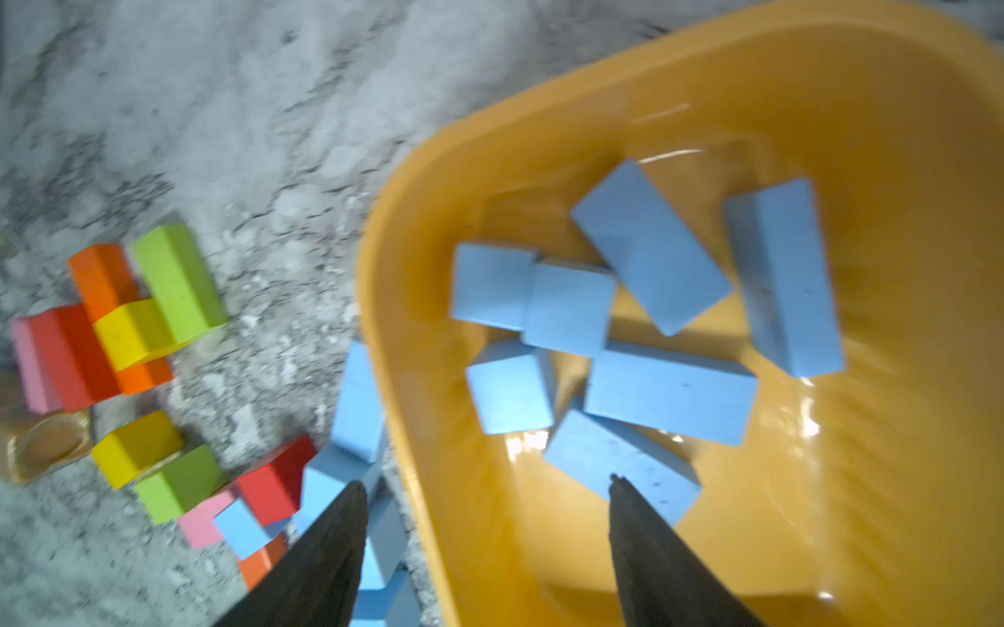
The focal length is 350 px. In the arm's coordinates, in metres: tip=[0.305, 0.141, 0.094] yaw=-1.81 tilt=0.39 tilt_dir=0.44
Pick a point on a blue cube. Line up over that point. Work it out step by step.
Blue cube: at (772, 220)
Going straight down, the gripper lands at: (523, 416)
Offset right in the image ≈ 0.079 m
Offset up in the image ≈ 0.073 m
Image right, in the arm's axes = (cos(yaw), sin(yaw)) = (cos(-1.81), sin(-1.81)) = (-0.237, -0.972)
Image up, in the arm's axes = (-sin(yaw), cos(yaw)) = (0.972, -0.237)
Move = offset right * image right + offset up * image up = 0.079 * (-0.237, -0.972) + 0.073 * (0.972, -0.237) = (0.052, -0.094) m
Goal = tip + move = (0.305, 0.141) + (0.052, -0.094) = (0.357, 0.047) m
Length of the move = sqrt(0.052^2 + (-0.094)^2) = 0.107 m
Already lined up (within 0.02 m)? 0.107 >= 0.02, so no
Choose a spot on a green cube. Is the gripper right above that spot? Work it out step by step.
Green cube: at (190, 477)
Going straight down, the gripper lands at: (523, 416)
Offset right in the image ≈ -0.219 m
Offset up in the image ≈ -0.075 m
Image right, in the arm's axes = (cos(yaw), sin(yaw)) = (cos(-1.81), sin(-1.81)) = (-0.237, -0.972)
Image up, in the arm's axes = (-sin(yaw), cos(yaw)) = (0.972, -0.237)
Move = offset right * image right + offset up * image up = -0.219 * (-0.237, -0.972) + (-0.075) * (0.972, -0.237) = (-0.021, 0.231) m
Goal = tip + move = (0.305, 0.141) + (-0.021, 0.231) = (0.284, 0.372) m
Length of the move = sqrt((-0.021)^2 + 0.231^2) = 0.232 m
Lined up (within 0.02 m)? 0.232 >= 0.02, so no
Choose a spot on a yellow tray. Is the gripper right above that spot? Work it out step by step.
Yellow tray: at (845, 521)
Going straight down, the gripper lands at: (523, 416)
Offset right in the image ≈ 0.129 m
Offset up in the image ≈ -0.038 m
Image right, in the arm's axes = (cos(yaw), sin(yaw)) = (cos(-1.81), sin(-1.81)) = (-0.237, -0.972)
Image up, in the arm's axes = (-sin(yaw), cos(yaw)) = (0.972, -0.237)
Move = offset right * image right + offset up * image up = 0.129 * (-0.237, -0.972) + (-0.038) * (0.972, -0.237) = (-0.068, -0.116) m
Goal = tip + move = (0.305, 0.141) + (-0.068, -0.116) = (0.237, 0.025) m
Length of the move = sqrt((-0.068)^2 + (-0.116)^2) = 0.134 m
Lined up (within 0.02 m)? 0.134 >= 0.02, so no
